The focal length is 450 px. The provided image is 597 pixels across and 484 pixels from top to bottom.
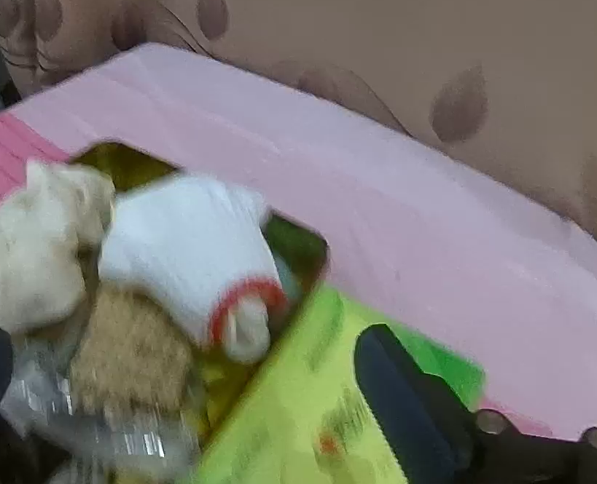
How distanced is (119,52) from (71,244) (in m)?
0.487

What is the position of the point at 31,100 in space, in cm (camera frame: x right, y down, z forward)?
(-26.7, -14.5, 38.2)

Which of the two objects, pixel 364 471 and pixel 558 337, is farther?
pixel 558 337

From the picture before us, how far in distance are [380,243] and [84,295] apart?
215 mm

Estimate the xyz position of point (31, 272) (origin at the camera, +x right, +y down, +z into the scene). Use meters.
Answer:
(-0.109, 0.015, 0.161)

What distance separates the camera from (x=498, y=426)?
0.260 ft

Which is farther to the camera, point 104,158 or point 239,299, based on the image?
point 104,158

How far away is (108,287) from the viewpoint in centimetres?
18.4

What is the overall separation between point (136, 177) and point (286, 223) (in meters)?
0.113

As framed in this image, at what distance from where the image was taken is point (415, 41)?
0.372m

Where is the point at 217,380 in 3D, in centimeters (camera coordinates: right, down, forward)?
(-3.2, 5.9, 18.1)

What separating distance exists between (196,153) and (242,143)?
0.044 m

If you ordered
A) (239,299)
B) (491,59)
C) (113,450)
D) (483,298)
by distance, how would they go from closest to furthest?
(113,450), (239,299), (483,298), (491,59)

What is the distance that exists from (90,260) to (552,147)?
0.393m

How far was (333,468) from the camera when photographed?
152 mm

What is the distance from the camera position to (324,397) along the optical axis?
0.171 meters

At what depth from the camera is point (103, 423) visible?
0.143 m

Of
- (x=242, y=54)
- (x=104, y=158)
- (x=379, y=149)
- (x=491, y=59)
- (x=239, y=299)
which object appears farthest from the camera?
(x=242, y=54)

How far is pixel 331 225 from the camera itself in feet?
1.102

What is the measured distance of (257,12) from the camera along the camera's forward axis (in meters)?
0.425

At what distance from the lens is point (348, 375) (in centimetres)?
18.0

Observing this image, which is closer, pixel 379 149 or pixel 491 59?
pixel 491 59

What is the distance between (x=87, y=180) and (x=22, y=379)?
98mm
